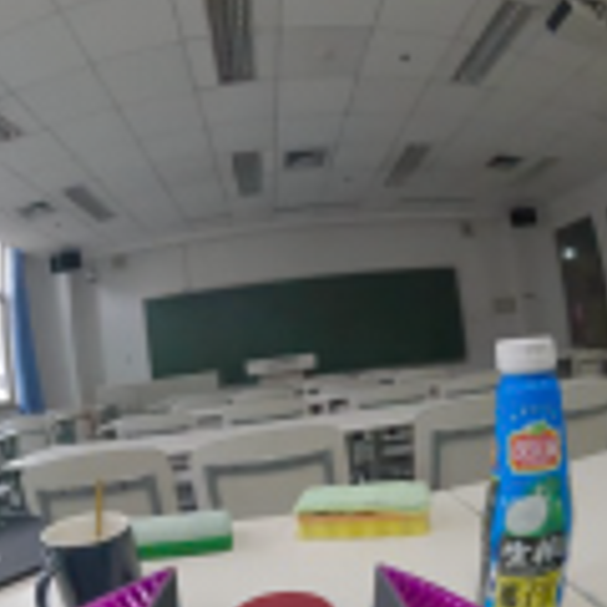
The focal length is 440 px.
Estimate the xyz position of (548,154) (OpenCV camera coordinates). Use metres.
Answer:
(2.799, -1.896, 4.329)

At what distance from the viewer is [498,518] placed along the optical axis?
246 millimetres

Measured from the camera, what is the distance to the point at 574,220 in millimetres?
5459

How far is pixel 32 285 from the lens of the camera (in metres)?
5.314

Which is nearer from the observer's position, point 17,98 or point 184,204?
point 17,98

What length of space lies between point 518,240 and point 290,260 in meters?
3.700

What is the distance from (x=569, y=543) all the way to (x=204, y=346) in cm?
552.5

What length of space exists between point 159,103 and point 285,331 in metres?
3.349

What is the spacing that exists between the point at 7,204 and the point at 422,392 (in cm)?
418.3

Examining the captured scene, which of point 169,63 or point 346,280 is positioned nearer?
point 169,63

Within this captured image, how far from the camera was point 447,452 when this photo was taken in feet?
4.245

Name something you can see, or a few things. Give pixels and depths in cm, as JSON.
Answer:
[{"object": "green blackboard", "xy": [300, 321], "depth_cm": 563.2}, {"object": "white bottle", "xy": [528, 483], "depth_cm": 23.5}, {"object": "dark cup", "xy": [88, 569], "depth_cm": 24.7}]

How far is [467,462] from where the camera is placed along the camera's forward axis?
127.1 cm

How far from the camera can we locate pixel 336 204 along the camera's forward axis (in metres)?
6.019

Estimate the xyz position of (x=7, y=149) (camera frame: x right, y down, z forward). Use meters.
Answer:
(-2.271, -1.406, 2.802)

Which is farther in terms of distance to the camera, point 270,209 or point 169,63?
point 270,209

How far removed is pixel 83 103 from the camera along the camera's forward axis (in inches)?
104.17

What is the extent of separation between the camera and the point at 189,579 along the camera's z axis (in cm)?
36.9
